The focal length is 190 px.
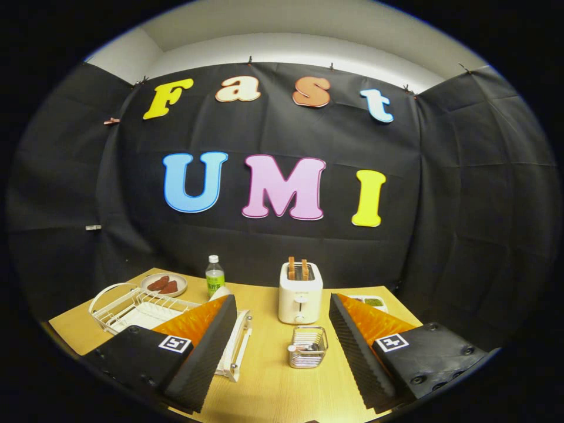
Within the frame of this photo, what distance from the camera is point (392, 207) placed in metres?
0.855

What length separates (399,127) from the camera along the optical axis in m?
0.835

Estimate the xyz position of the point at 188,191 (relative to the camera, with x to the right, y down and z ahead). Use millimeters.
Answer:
(-428, -107, 804)

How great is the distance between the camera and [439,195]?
743mm

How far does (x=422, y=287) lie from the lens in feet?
2.451

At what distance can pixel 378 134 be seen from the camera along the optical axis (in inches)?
32.83

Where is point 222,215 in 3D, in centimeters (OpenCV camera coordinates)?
(-25.9, 1.8, 81.7)

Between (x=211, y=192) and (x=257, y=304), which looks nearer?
(x=257, y=304)

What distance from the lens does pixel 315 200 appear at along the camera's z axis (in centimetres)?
83.2

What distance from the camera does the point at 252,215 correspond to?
0.822 m

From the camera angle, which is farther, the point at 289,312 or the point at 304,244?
the point at 304,244

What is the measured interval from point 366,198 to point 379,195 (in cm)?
7.6

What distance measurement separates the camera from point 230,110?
2.624 feet

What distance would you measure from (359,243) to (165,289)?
34.40 inches

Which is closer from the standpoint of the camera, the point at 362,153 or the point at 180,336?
the point at 180,336

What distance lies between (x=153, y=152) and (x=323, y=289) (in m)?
1.121

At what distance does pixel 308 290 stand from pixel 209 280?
1.008 feet

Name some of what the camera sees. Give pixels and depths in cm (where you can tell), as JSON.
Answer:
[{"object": "wooden table", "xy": [271, 382]}, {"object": "toaster", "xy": [300, 292], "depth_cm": 46.7}, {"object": "white dish rack", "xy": [141, 309], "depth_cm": 40.9}, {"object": "green bottle", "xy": [214, 275], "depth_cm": 53.9}]
